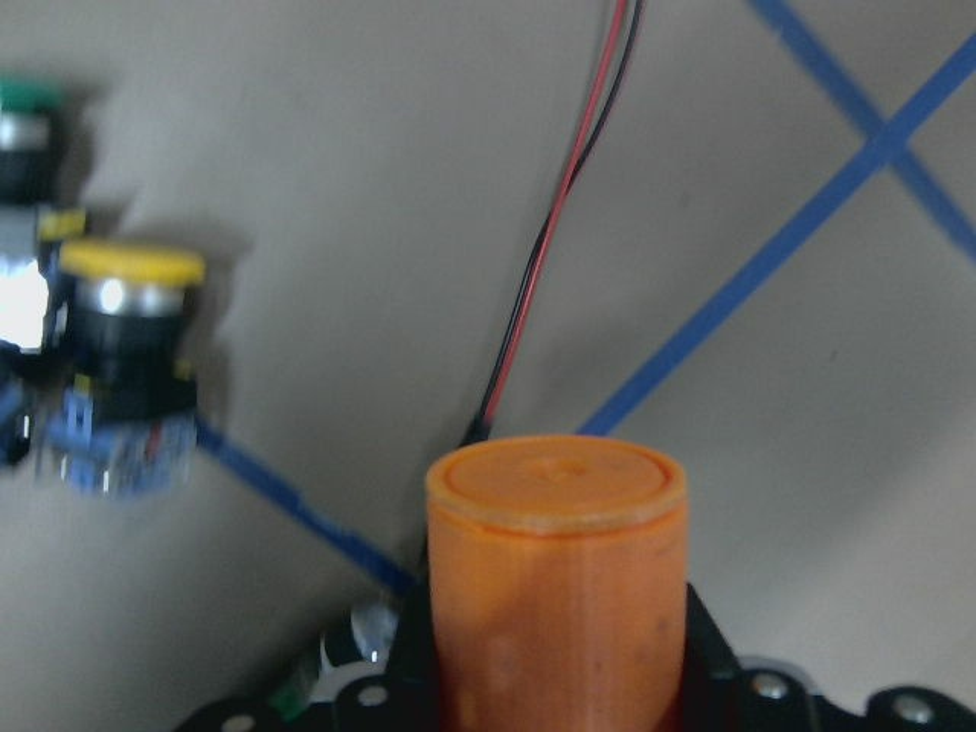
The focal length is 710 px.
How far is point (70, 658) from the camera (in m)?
0.25
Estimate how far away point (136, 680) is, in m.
0.26
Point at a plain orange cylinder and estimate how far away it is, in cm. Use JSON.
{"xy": [557, 534], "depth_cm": 11.1}
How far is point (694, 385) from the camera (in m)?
0.26
